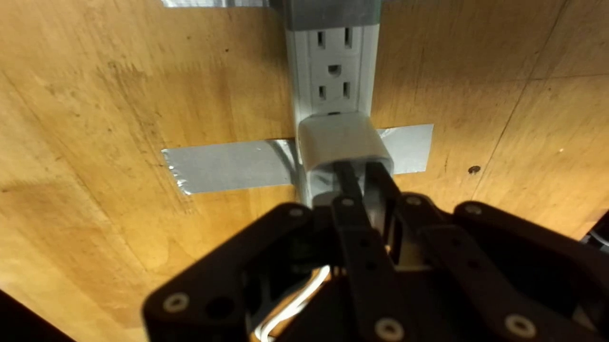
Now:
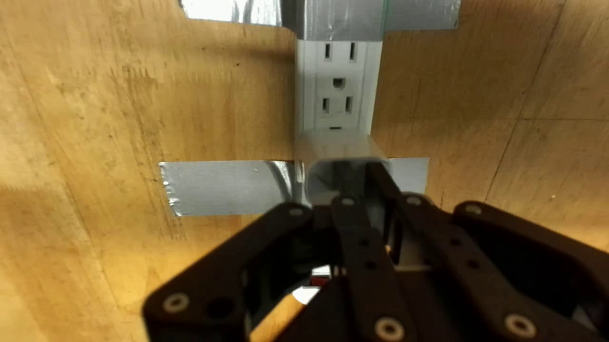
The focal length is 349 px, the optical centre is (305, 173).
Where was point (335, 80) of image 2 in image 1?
[330, 68]
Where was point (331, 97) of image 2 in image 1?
[328, 84]
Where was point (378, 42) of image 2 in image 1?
[375, 25]
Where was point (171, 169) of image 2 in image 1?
[174, 155]
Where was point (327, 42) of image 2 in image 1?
[319, 30]
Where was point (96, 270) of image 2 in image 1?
[120, 243]
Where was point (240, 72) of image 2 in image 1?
[231, 58]
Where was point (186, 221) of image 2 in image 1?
[197, 197]
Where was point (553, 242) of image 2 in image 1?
on the gripper
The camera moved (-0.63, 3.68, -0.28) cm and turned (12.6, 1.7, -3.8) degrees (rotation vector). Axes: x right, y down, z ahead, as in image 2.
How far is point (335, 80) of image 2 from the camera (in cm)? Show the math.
Match in image 1: (330, 68)
Lens distortion: small
Without the rotation = (330, 68) rotated by (-12.6, -1.7, 3.8) degrees = (323, 149)
Shift in y = 149 - 80 = 69 px
Pixels from centre = 149 - 173 = -24 px
Depth = (focal length * move down - pixels from centre * move ahead) / shift = (349 * 3.68 - (-24) * (-0.28)) / 69 = (1284.32 - 6.72) / 69 = 1277.6 / 69 = 18.5 cm
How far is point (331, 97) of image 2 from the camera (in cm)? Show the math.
Match in image 1: (328, 84)
Lens distortion: small
Without the rotation = (328, 84) rotated by (-12.6, -1.7, 3.8) degrees = (320, 164)
Shift in y = 164 - 97 = 67 px
Pixels from centre = 164 - 173 = -9 px
Depth = (focal length * move down - pixels from centre * move ahead) / shift = (349 * 3.68 - (-9) * (-0.28)) / 67 = (1284.32 - 2.52) / 67 = 1281.8 / 67 = 19.1 cm
